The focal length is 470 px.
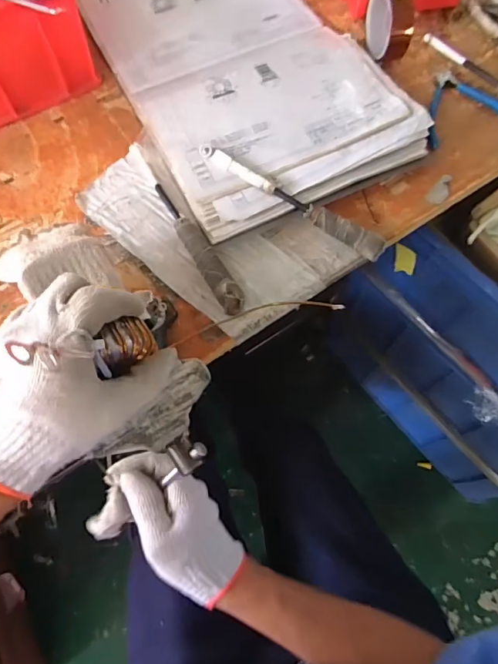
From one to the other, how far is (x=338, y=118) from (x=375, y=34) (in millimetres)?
160

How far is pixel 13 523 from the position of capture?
1.141 metres

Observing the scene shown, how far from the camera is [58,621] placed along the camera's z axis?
42.65 inches

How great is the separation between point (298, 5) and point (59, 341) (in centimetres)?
66.7

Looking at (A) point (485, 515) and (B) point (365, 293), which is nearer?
(B) point (365, 293)

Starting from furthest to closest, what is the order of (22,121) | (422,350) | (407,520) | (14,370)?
(407,520)
(422,350)
(22,121)
(14,370)

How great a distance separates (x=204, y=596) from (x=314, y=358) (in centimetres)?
87.0

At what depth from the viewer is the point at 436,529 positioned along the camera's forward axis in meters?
1.105

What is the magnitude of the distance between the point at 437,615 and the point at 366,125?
0.601 m

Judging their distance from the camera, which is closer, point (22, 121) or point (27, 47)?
point (27, 47)

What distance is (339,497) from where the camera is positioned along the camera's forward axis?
0.621 metres

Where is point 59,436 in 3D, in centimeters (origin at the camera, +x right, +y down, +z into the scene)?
(-12.0, 6.6, 29.9)

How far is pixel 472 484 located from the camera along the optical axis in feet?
3.624

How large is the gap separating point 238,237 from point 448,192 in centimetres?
27.1

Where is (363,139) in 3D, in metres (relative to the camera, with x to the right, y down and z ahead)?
(0.141, -0.239, 0.577)

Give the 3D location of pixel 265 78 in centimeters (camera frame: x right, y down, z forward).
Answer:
(2.2, -33.4, 61.5)

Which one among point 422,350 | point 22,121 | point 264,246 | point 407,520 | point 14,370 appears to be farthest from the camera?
point 407,520

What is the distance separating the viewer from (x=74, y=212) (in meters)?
0.571

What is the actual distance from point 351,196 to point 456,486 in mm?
852

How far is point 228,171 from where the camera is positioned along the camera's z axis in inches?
21.71

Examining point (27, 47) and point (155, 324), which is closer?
point (155, 324)

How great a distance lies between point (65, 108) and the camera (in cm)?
63.4

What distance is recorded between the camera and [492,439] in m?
0.859
